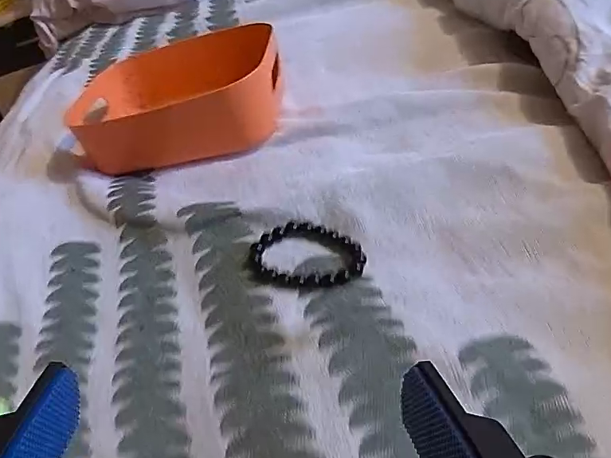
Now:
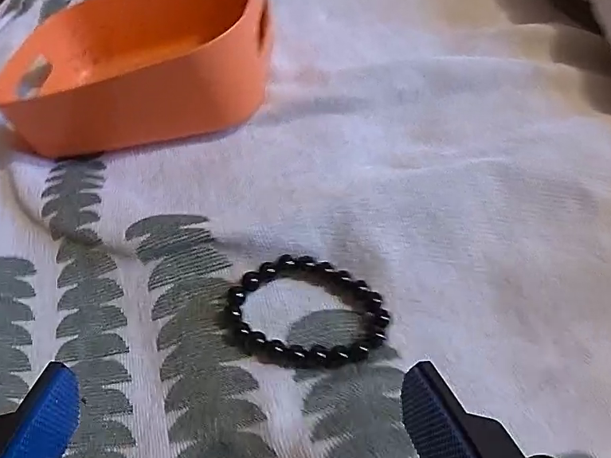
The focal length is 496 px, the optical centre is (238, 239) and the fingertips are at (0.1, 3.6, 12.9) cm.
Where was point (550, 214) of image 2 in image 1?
[484, 189]
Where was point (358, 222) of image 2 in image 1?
[342, 198]
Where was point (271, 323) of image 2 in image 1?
[281, 264]
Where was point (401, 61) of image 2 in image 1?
[380, 97]
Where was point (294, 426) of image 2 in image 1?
[298, 322]
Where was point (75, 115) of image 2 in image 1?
[132, 137]
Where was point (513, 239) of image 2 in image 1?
[456, 206]
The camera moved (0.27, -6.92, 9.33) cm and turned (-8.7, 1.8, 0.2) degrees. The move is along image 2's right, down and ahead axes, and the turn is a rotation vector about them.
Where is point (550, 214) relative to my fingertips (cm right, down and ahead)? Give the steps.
In image 1: (484, 189)
Lens distortion: large, but it mostly cancels out here
Without the rotation = (484, 189) rotated by (8.7, -1.8, -0.2) degrees = (471, 112)
Parallax in y = 112 − 214 = -102 px
Pixels from centre = 112 − 239 = -127 px
Depth = (focal length × move down − pixels from centre × move ahead) / parallax = (496 × (-6.92) − (-127) × 9.33) / (-102) = (-3432.32 − (-1184.91)) / (-102) = -2247.41 / (-102) = 22.0 cm
Right of the camera ≈ 16.1 cm
Down from the camera ≈ -1.3 cm
Offset = (right, down, depth) − fingertips = (16.1, -1.3, 22.0) − (0.1, 3.6, 12.9) = (16.0, -4.9, 9.1) cm
If I closed now, would that point be between the fingertips? no
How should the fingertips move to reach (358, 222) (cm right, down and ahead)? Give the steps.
In image 1: (342, 198)
Lens distortion: small
Without the rotation = (342, 198) rotated by (8.7, -1.8, -0.2) degrees = (328, 121)
Parallax in y = 121 − 222 = -101 px
Pixels from centre = 121 − 239 = -118 px
Depth = (focal length × move down − pixels from centre × move ahead) / parallax = (496 × (-6.92) − (-118) × 9.33) / (-101) = (-3432.32 − (-1100.94)) / (-101) = -2331.38 / (-101) = 23.1 cm
Right of the camera = (x − centre x) × depth / focal length = (358 − 238) × 23.1 / 496 = 5.6 cm
Down from the camera = (y − centre y) × depth / focal length = (222 − 239) × 23.1 / 496 = -0.8 cm
Offset = (right, down, depth) − fingertips = (5.6, -0.8, 23.1) − (0.1, 3.6, 12.9) = (5.5, -4.4, 10.2) cm
If I closed now, would that point be between the fingertips? no
